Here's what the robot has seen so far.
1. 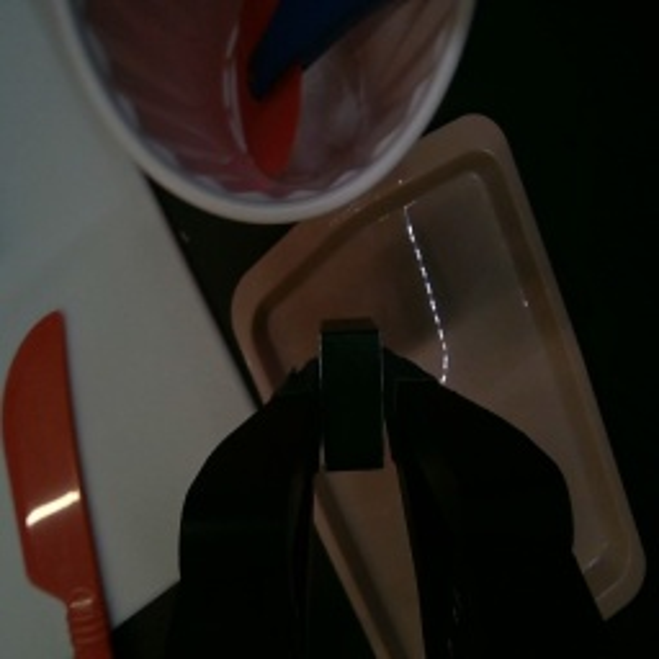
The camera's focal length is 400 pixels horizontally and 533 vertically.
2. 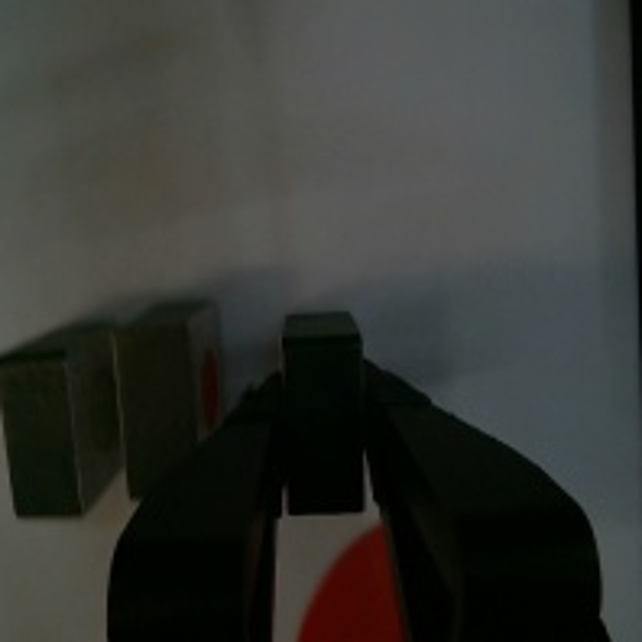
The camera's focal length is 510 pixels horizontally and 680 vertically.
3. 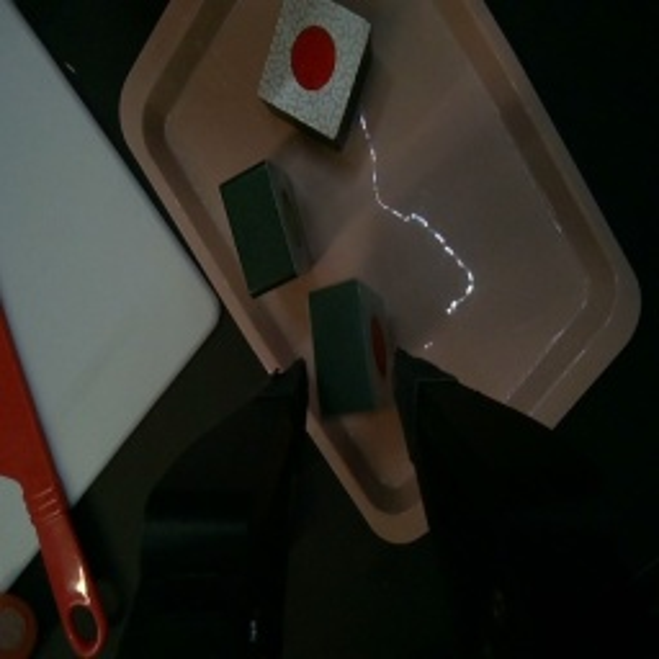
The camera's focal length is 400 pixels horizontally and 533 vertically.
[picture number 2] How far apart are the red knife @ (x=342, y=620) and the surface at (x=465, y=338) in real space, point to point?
About 8.3 cm apart.
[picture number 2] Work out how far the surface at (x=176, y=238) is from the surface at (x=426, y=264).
~7.6 cm
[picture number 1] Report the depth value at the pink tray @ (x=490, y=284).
Around 20.3 cm.
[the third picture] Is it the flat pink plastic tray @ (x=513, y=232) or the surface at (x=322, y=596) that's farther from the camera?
The surface at (x=322, y=596) is further.
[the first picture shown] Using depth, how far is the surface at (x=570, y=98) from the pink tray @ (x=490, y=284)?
7.7 cm
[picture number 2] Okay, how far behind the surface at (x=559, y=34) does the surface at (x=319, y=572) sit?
Around 2.3 cm, I think.
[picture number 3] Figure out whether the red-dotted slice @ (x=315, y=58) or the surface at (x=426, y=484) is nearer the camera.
The surface at (x=426, y=484) is closer.
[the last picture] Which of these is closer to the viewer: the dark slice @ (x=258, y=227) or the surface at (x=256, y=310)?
The nearer one is the dark slice @ (x=258, y=227).
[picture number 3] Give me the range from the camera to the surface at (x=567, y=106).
It's about 17.4 cm away.
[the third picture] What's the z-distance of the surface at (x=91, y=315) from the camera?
Looks like 19.9 cm.
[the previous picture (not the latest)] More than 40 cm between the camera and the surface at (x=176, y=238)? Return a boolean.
False
